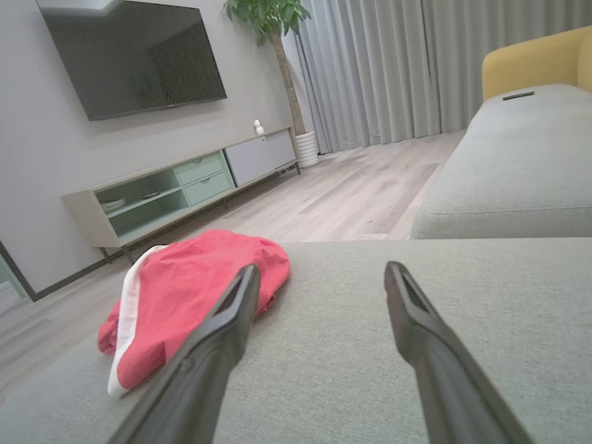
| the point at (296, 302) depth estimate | 1.2 feet |
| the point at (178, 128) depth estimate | 8.7 feet |
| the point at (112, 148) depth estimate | 7.3 feet |
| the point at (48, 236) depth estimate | 6.2 feet |
